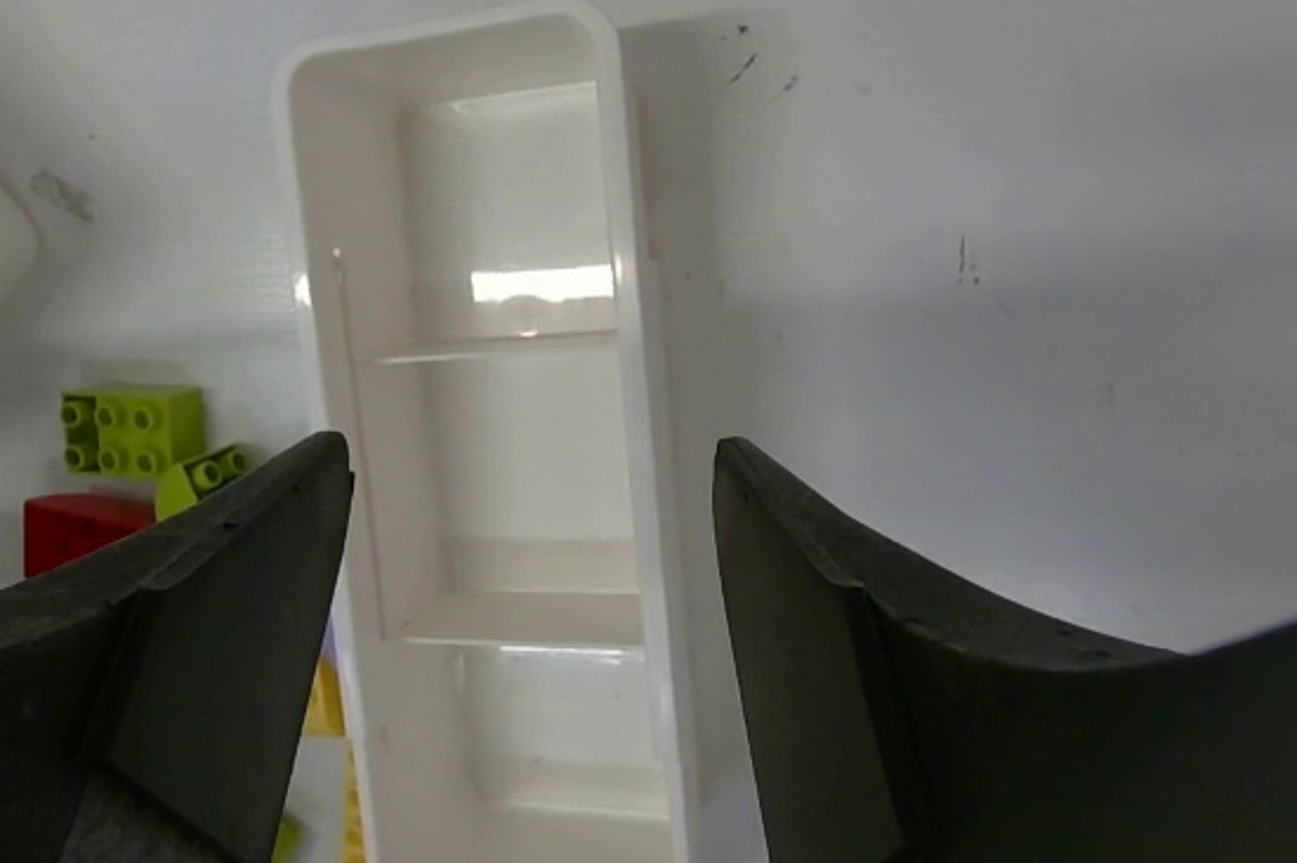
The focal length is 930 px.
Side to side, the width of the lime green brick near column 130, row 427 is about 33 millimetres.
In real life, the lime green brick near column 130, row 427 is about 52 millimetres long.
